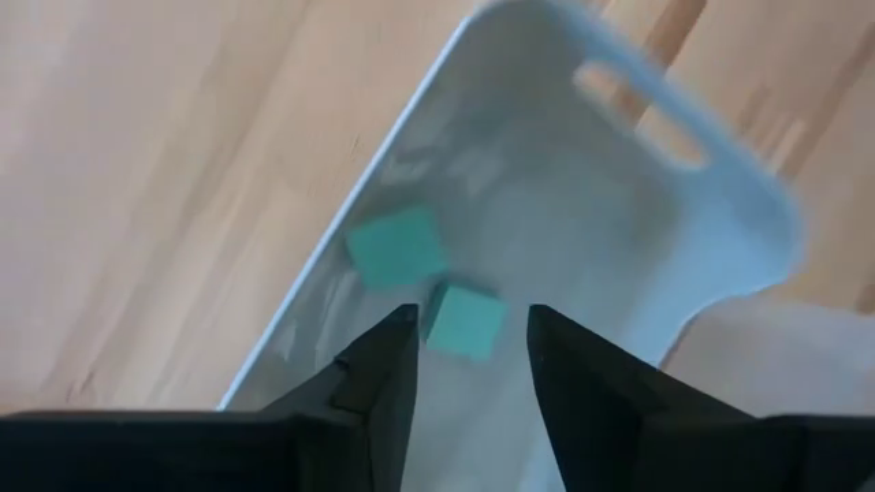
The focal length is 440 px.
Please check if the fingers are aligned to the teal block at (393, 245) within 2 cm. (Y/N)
N
